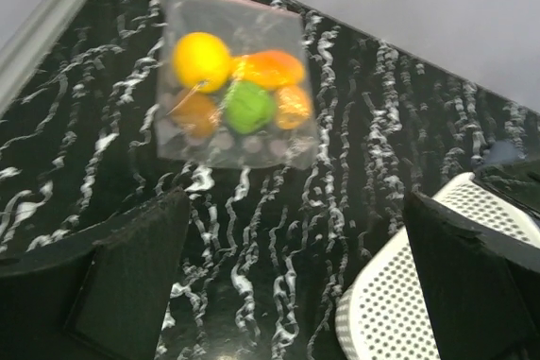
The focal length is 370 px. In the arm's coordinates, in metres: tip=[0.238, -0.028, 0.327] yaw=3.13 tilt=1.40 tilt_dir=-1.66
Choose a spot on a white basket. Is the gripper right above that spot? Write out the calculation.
White basket: pixel (382, 322)
Going straight down, the gripper lands at: (189, 297)
Offset right in the image ~ 0.247 m
Offset up in the image ~ -0.017 m
Image right, in the arm's axes = (cos(yaw), sin(yaw)) = (cos(3.13), sin(3.13)) = (-1.000, 0.012)
Image up, in the arm's axes = (-sin(yaw), cos(yaw)) = (-0.012, -1.000)
Move = offset right * image right + offset up * image up = 0.247 * (-1.000, 0.012) + (-0.017) * (-0.012, -1.000) = (-0.247, 0.020) m
New position = tip + move = (0.238, -0.028) + (-0.247, 0.020) = (-0.009, -0.008) m
Distance to move = sqrt((-0.247)**2 + 0.020**2) = 0.248 m
Lined up (within 0.02 m)? 0.248 >= 0.02, so no
